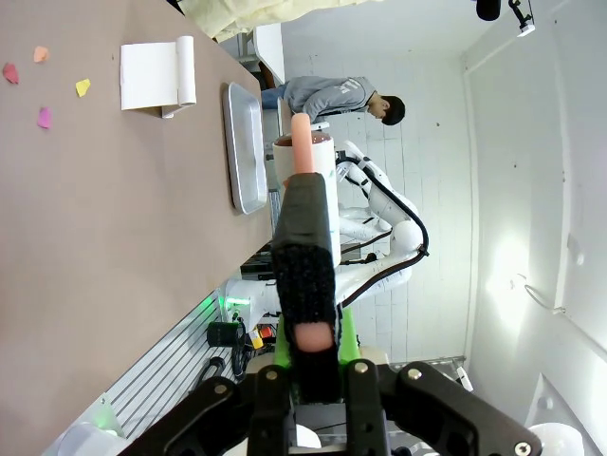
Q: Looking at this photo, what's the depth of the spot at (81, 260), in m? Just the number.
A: 0.337
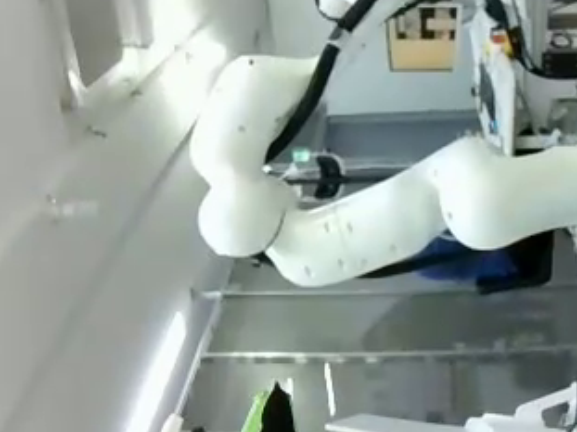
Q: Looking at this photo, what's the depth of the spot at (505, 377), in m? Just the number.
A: 3.802
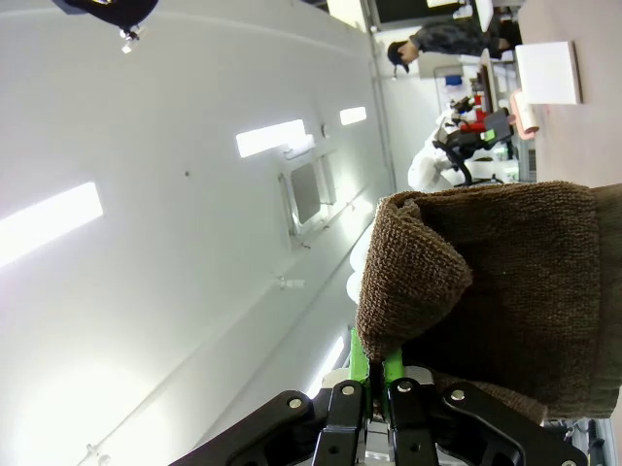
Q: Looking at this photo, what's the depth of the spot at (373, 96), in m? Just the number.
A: 5.583
